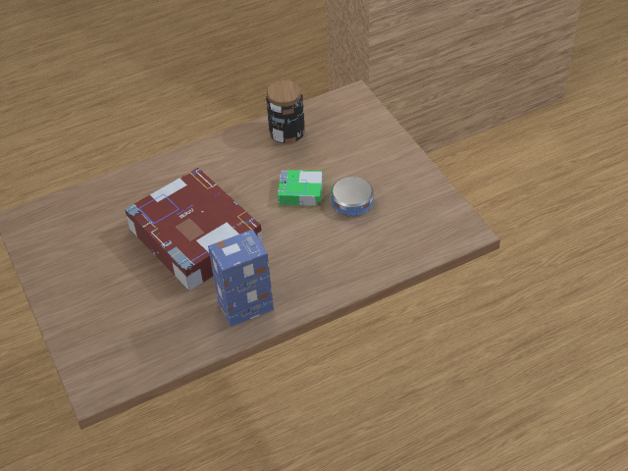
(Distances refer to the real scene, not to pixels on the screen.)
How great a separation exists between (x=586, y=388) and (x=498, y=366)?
23.5cm

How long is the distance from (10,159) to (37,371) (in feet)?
2.93

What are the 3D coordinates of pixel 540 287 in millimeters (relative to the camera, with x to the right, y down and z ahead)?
(653, 152, 2988)

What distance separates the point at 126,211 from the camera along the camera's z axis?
6.627 ft

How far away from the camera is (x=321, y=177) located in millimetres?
2101

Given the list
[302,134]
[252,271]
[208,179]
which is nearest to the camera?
[252,271]

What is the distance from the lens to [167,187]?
6.736 ft

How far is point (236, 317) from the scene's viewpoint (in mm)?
1878

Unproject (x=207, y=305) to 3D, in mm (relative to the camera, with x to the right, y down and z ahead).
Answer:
(-198, 131, 1925)

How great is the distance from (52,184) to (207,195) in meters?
1.47

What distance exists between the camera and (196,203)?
2021 mm

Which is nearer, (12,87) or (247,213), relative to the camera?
(247,213)

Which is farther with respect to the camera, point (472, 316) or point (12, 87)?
point (12, 87)

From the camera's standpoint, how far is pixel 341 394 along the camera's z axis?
2770mm

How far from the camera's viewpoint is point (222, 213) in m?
2.00

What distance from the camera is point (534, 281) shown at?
3.01 m

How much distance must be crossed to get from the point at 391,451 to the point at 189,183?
3.244 ft
